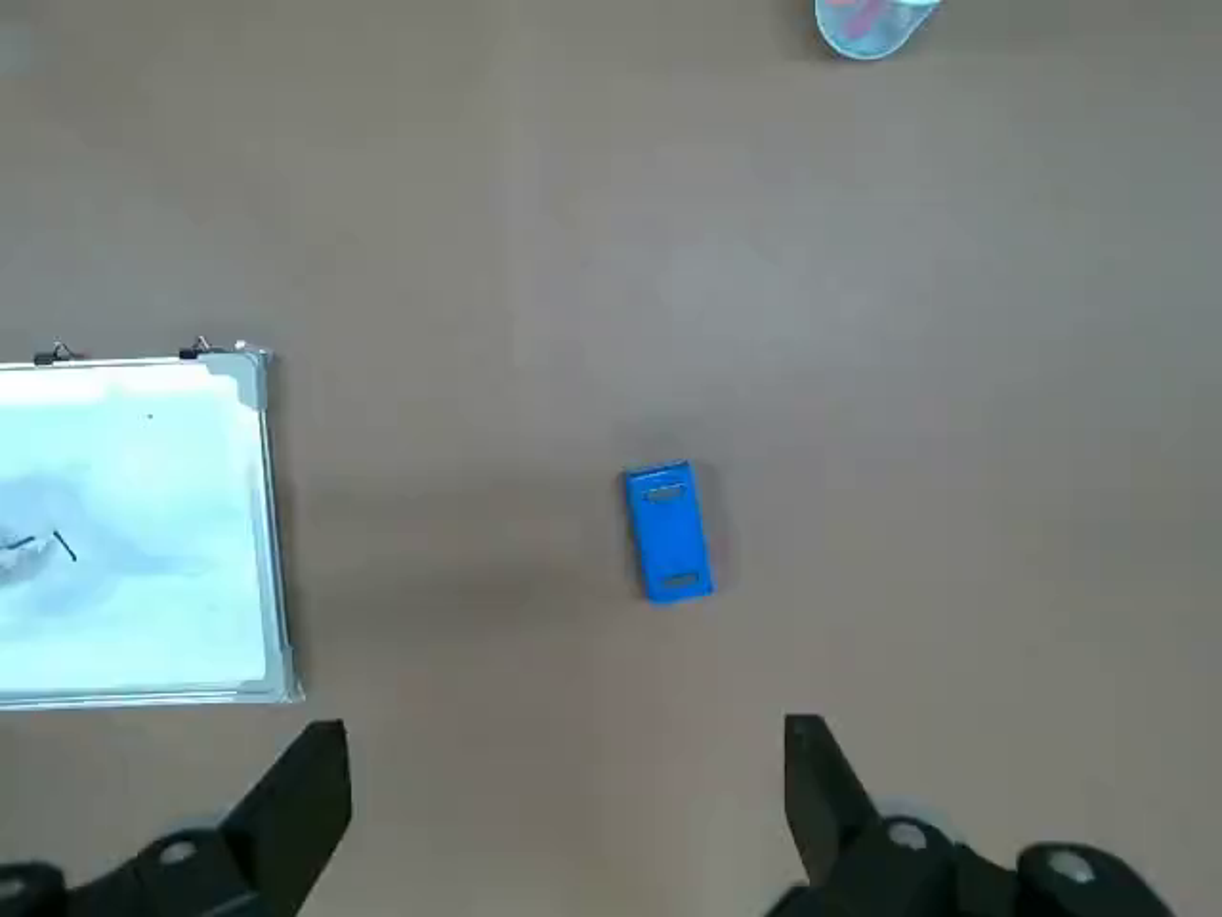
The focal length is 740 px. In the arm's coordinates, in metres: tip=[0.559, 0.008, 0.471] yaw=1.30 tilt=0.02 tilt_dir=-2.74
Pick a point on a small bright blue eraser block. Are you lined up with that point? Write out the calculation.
Small bright blue eraser block: at (663, 501)
Where the gripper would land: (612, 472)
Error right in the picture ≈ 0.041 m
Error up in the picture ≈ -0.020 m
Picture right, in the arm's axes = (cos(yaw), sin(yaw)) = (cos(1.30), sin(1.30)) = (0.267, 0.964)
Picture up, in the arm's axes = (-sin(yaw), cos(yaw)) = (-0.964, 0.267)
Move = error right × picture right + error up × picture up = 0.041 × (0.267, 0.964) + (-0.020) × (-0.964, 0.267) = (0.030, 0.034) m
Target = tip + move = (0.559, 0.008) + (0.030, 0.034) = (0.589, 0.042) m
Distance to move = √(0.030² + 0.034²) = 0.045 m
Lined up (within 0.02 m)? 0.045 ≥ 0.02, so no
